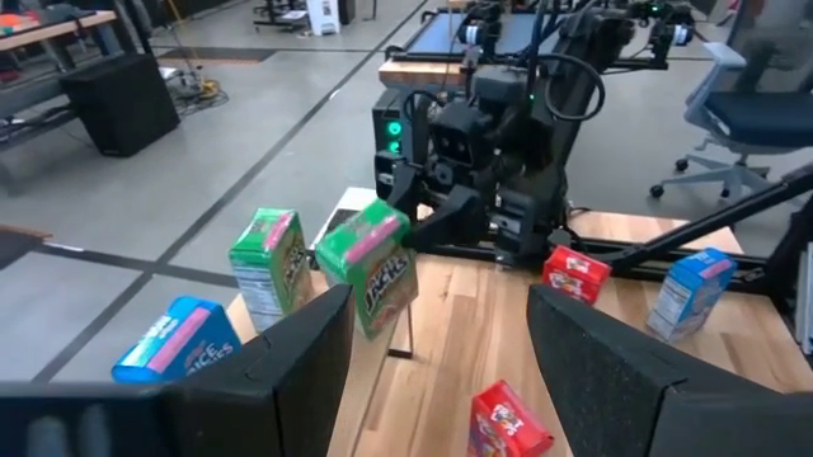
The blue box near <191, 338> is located 0.255 m from the end effector's fingertips.
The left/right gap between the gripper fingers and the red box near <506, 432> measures 0.078 m to the right.
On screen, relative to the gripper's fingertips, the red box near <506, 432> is lower.
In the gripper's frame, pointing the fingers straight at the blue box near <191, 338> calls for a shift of 0.167 m to the left and 0.117 m down.
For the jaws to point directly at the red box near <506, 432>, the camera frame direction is down.
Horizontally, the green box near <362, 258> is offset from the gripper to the left.
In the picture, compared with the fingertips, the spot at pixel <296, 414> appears lower.
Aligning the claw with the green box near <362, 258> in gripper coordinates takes 0.048 m to the left and 0.077 m down.
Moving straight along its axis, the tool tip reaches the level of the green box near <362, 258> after 0.207 m.
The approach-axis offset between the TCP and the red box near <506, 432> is 0.193 m.
